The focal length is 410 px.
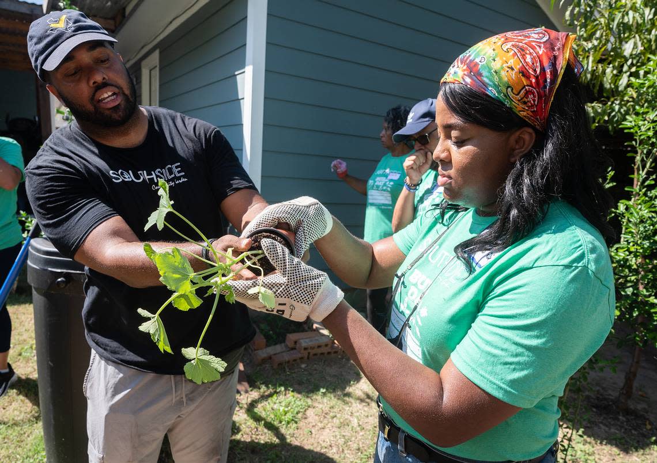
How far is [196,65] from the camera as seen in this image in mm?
4809

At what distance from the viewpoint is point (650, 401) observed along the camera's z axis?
3.58m

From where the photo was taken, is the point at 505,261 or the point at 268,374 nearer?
the point at 505,261

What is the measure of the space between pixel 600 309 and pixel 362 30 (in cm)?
412

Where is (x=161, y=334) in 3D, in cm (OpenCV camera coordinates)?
(-42, 26, 102)

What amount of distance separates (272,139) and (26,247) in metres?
2.17

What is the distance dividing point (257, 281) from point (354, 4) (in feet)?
13.1

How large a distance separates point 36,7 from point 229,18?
3802 mm

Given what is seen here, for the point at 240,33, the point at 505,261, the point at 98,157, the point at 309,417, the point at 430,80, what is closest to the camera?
the point at 505,261

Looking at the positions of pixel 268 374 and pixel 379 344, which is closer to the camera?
pixel 379 344

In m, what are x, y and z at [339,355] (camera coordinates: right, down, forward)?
(0.11, 1.22, 4.01)

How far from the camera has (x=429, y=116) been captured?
2877mm

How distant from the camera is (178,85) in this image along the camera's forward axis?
17.6 feet

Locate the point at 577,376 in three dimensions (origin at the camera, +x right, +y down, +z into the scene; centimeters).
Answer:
(177, 103, 288)

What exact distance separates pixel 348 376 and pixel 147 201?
2671 mm

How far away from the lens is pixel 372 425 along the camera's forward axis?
10.1 ft

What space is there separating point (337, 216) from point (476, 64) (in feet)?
11.9

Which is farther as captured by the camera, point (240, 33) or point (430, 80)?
point (430, 80)

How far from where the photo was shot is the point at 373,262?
5.26 feet

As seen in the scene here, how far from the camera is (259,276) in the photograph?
1.17m

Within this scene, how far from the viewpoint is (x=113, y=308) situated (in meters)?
1.68

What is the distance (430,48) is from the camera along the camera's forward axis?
15.9 ft

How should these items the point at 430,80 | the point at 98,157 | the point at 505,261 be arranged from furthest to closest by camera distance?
1. the point at 430,80
2. the point at 98,157
3. the point at 505,261
